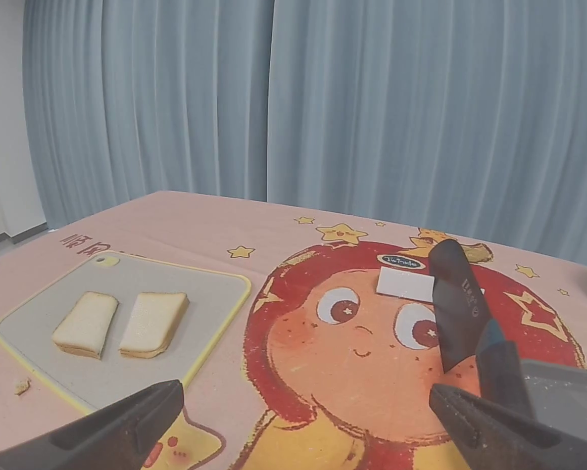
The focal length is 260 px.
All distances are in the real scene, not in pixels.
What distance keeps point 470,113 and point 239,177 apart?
94.8 cm

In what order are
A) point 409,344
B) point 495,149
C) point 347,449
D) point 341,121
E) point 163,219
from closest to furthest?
1. point 347,449
2. point 409,344
3. point 163,219
4. point 495,149
5. point 341,121

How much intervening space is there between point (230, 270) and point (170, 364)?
0.148 metres

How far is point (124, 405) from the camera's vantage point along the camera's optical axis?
0.211ft

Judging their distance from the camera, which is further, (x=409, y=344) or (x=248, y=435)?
(x=409, y=344)

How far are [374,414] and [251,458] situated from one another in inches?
3.30

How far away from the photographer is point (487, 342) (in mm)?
128

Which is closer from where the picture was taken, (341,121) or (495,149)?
(495,149)

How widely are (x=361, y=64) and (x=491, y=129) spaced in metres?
0.514

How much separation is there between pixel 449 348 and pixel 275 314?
15.8 centimetres

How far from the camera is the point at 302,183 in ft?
3.497

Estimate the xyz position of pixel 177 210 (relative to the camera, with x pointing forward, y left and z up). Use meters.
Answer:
(0.527, 0.243, 0.053)

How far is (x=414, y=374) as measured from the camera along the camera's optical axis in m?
0.173

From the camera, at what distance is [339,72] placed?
86.7 cm

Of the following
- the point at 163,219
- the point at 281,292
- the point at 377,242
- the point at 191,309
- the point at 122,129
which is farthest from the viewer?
the point at 122,129

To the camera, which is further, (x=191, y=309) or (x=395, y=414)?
(x=191, y=309)

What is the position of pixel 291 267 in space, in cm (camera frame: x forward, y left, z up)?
(32.5, 0.3, -4.0)

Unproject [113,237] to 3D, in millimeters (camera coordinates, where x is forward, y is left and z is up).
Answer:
(404, 308, 0)

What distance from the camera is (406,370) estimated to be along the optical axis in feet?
0.583

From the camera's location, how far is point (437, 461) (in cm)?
10.9

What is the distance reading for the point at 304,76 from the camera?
3.033 feet

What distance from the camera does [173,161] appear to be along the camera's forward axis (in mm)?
1345

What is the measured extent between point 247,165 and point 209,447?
1064mm
